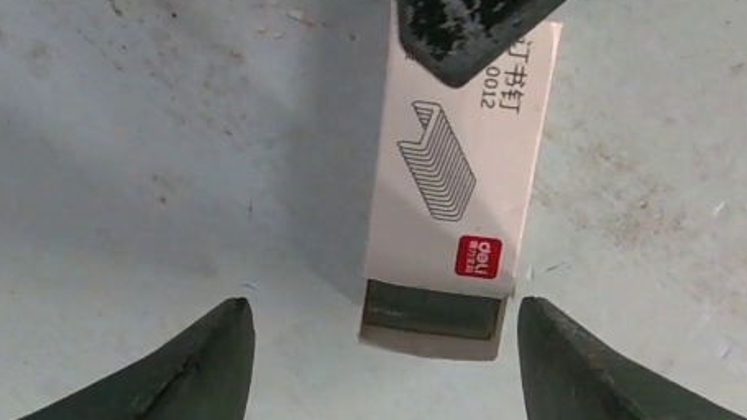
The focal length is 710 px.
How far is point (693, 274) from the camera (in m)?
0.153
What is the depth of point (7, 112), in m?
0.154
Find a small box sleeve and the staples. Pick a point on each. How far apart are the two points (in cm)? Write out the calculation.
Small box sleeve: pixel (460, 158), depth ≈ 13.5 cm
Staples: pixel (429, 312), depth ≈ 14.4 cm
Offset in the image plane ≈ 3.1 cm
Depth offset = 14.4 - 13.5 = 0.9 cm
Straight-line distance = √(offset in the image plane² + depth offset²) = √(3.1² + 0.9²) = 3.2 cm
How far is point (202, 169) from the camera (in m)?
0.154
